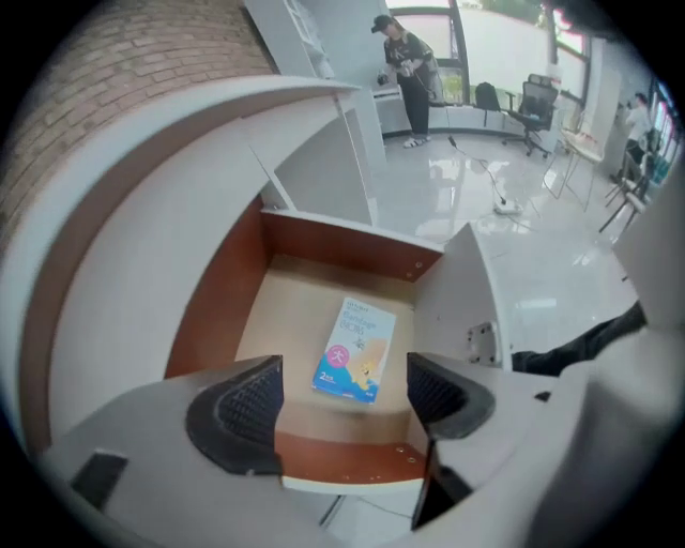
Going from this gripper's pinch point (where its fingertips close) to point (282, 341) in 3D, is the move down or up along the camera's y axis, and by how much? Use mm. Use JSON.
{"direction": "down", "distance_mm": 48}

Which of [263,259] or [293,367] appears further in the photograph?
[263,259]

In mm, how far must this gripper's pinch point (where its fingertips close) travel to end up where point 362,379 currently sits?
128

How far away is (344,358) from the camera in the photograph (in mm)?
206

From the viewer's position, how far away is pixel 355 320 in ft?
0.749

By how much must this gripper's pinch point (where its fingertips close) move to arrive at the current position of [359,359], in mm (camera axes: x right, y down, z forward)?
(12, 65, 98)

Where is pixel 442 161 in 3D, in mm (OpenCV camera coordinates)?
(971, -1127, 1259)

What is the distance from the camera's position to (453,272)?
191mm

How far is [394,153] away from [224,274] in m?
2.116

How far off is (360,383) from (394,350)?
0.080 metres

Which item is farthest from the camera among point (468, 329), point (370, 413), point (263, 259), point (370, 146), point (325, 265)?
point (370, 146)

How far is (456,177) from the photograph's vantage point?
3.541 feet

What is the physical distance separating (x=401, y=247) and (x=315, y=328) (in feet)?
0.588

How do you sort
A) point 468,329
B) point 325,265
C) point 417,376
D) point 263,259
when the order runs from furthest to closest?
point 325,265
point 263,259
point 468,329
point 417,376

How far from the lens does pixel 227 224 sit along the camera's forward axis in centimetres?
12.3

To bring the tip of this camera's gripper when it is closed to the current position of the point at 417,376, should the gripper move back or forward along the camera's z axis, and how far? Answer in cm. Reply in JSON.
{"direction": "back", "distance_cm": 4.2}

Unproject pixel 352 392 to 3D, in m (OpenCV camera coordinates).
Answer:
(0.011, 0.159, 0.189)

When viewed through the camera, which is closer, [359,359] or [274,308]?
[359,359]

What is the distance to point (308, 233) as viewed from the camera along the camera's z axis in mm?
233

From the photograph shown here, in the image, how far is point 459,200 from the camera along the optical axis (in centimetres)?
93.6

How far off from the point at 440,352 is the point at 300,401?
20.3 centimetres

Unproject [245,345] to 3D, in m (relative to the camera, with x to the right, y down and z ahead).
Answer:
(-0.150, 0.107, 0.210)

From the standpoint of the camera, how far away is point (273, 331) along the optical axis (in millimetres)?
228

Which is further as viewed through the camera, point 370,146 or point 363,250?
point 370,146

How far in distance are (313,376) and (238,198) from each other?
9.48 inches

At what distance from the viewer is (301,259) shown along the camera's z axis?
11.60 inches

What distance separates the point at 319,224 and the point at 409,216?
0.956 metres
